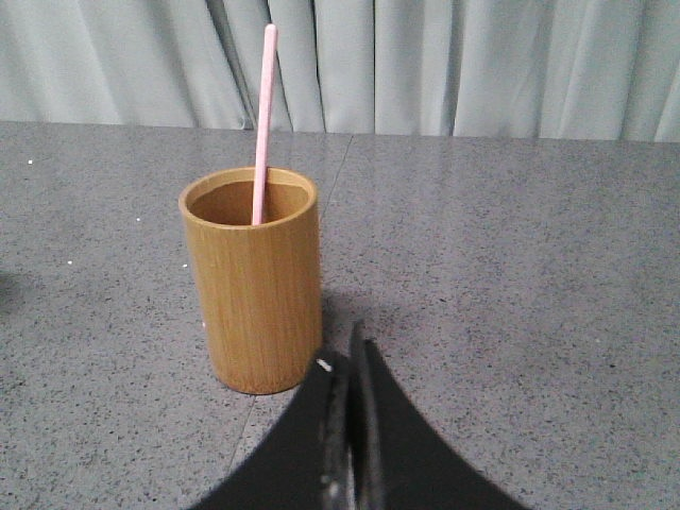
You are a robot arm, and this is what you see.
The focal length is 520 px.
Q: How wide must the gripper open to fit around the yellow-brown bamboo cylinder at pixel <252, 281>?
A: Close to 7.5 cm.
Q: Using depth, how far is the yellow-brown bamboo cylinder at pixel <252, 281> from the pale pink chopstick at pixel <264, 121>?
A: Around 10.1 cm, point to point.
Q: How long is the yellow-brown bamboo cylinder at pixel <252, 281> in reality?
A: I'd say 14.8 cm.
